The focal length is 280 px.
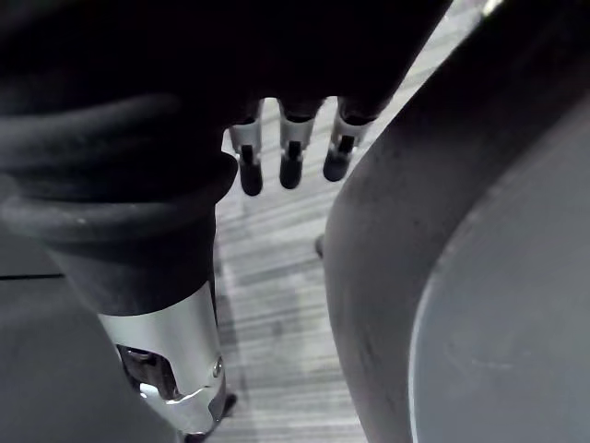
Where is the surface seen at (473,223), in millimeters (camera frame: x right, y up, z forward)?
(58, 3, 88)

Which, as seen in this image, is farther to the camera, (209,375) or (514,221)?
(514,221)

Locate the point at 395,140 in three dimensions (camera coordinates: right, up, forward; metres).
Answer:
(0.035, 0.030, 0.092)

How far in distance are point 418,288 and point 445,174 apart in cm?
3.5

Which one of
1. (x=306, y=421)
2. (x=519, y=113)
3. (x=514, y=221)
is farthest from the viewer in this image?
(x=306, y=421)

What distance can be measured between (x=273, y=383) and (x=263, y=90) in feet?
2.36

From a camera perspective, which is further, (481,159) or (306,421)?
(306,421)

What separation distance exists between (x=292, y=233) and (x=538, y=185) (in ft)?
1.87

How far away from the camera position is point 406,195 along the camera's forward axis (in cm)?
8.7

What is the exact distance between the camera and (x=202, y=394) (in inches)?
3.31

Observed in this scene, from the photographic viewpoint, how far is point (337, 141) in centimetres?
14.0

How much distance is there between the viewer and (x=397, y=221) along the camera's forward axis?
0.09 m

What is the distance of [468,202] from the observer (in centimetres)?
7.6

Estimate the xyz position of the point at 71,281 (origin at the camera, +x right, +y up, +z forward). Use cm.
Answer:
(-4.8, -1.1, 6.0)

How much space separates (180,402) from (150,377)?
1.3 centimetres

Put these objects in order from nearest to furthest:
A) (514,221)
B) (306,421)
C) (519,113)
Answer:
(519,113) < (514,221) < (306,421)

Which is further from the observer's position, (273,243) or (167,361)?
(273,243)

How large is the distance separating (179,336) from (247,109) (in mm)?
57

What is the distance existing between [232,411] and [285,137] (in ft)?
2.48

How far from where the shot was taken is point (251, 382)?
2.245 feet

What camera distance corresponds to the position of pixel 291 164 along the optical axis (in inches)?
6.21

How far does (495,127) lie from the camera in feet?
0.23

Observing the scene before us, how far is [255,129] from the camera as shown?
4.82 inches
